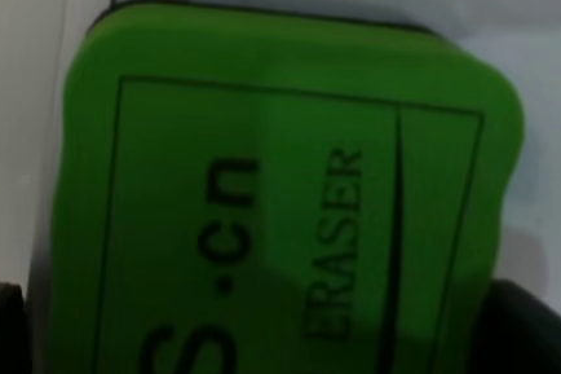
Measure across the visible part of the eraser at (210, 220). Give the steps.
True span ≈ 5.8 cm
Edge pixels: (53, 205), (497, 248)
Span in the image = √((497 - 53)² + (248 - 205)²) = 446 px
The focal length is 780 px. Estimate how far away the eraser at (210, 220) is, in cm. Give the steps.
Depth = focal length · true span / span in the image = 780 · 5.8 / 446 = 10.1 cm
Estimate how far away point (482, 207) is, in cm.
10.2
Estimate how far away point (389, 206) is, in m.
0.10
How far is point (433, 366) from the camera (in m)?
0.11
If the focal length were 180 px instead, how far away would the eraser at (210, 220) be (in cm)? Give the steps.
Depth = focal length · true span / span in the image = 180 · 5.8 / 446 = 2.3 cm
